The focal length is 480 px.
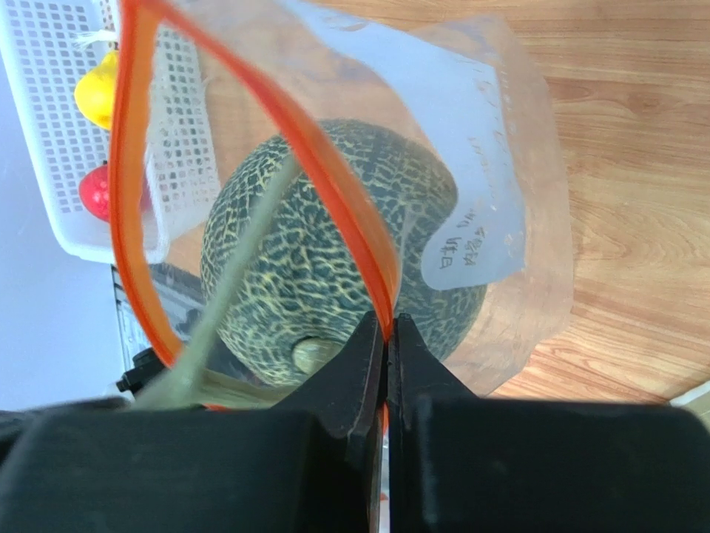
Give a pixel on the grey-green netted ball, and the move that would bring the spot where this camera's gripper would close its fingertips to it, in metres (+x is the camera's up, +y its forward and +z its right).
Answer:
(329, 256), offset (0.020, 0.009, -0.017)

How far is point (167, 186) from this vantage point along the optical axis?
0.51 m

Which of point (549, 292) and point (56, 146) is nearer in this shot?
point (549, 292)

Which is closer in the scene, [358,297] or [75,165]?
[358,297]

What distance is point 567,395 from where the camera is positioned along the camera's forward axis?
0.37m

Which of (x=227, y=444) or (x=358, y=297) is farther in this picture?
(x=358, y=297)

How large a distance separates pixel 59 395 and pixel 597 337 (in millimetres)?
788

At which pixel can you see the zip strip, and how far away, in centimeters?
(385, 327), 12.7 centimeters

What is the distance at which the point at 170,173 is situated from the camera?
508 millimetres

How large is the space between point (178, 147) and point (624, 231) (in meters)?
0.43

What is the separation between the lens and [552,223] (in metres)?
0.34

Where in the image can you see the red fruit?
[101,191]

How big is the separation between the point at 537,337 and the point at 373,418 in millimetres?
326

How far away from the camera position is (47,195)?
62.4 cm

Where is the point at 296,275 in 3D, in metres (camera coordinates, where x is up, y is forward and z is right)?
(-0.003, 0.163, -0.019)

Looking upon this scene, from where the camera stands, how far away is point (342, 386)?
3.46 inches

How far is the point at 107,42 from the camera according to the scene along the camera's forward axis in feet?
2.08

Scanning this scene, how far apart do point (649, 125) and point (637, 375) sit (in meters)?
0.17

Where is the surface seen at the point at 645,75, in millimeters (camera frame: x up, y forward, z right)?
(119, 281, 180)

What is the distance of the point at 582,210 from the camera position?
1.071 ft
